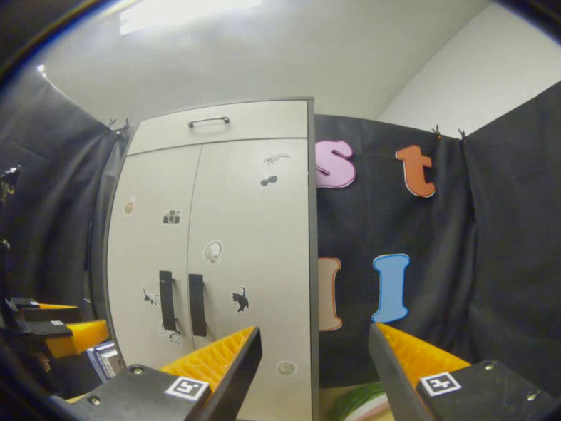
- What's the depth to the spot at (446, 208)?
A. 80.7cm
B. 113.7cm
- A. 80.7cm
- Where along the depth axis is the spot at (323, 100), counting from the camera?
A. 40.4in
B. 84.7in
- B. 84.7in
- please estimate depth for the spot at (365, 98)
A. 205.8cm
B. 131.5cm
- A. 205.8cm
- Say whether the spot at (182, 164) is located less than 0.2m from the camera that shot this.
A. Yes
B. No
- B. No
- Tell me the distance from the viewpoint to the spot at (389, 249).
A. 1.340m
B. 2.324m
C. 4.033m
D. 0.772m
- D. 0.772m
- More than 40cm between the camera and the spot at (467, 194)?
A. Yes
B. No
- A. Yes
